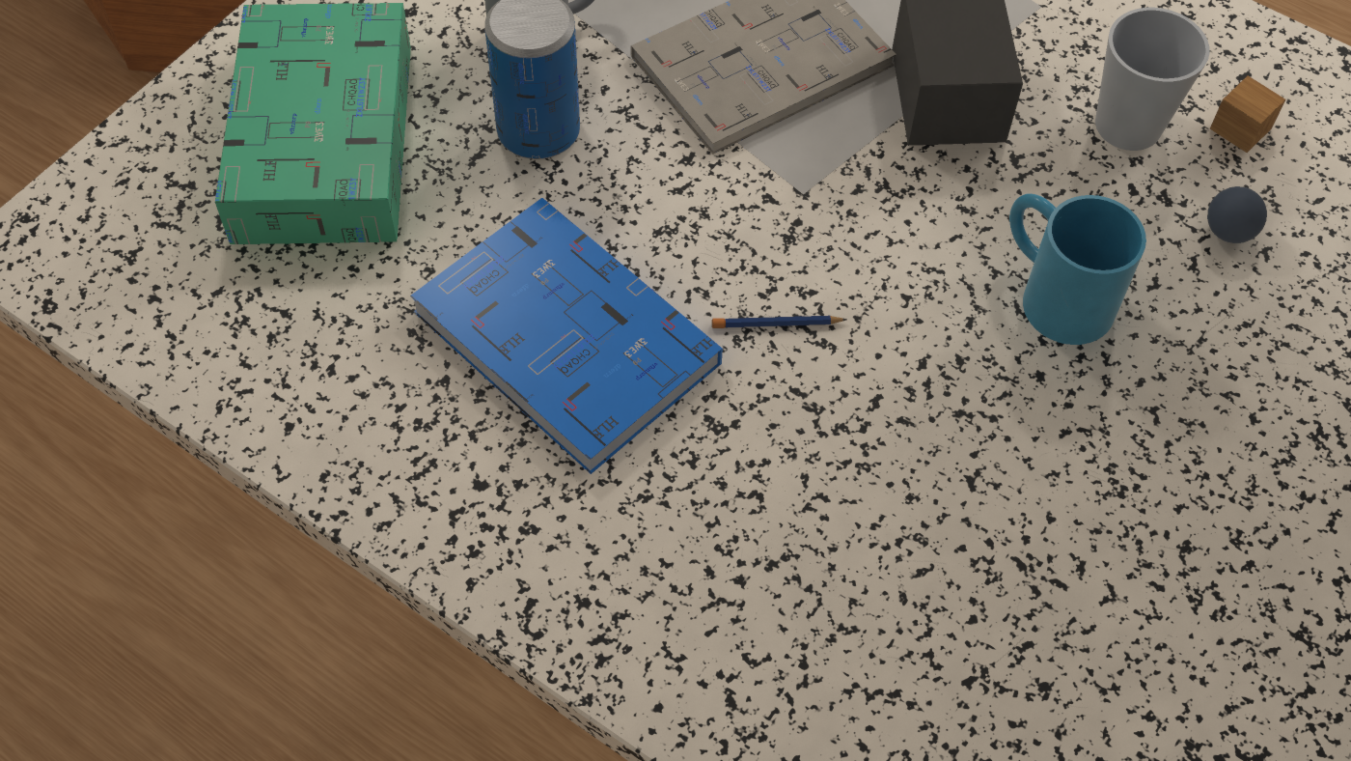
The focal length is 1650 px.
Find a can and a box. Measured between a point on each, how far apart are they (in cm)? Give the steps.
Can: at (534, 76), depth ≈ 120.6 cm
Box: at (956, 70), depth ≈ 125.3 cm
Difference across the image ≈ 31.7 cm
Depth difference = 125.3 - 120.6 = 4.7 cm
Total distance = sqrt(difference across the image^2 + depth difference^2) = sqrt(31.7^2 + 4.7^2) = 32.0 cm
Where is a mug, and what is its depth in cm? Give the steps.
Location: (1069, 287)
Edges: (1074, 344), (1078, 196)
Size in pixels = sqrt((1078 - 1074)^2 + (344 - 196)^2) = 148 px
Actual size ≈ 10.7 cm
Depth = focal length * actual size / size in pixels = 1650 * 10.7 / 148 = 119.3 cm
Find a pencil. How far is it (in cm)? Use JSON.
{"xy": [775, 322], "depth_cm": 120.5}
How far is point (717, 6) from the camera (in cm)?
136.2
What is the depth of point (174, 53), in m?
2.468
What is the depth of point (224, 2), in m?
2.366
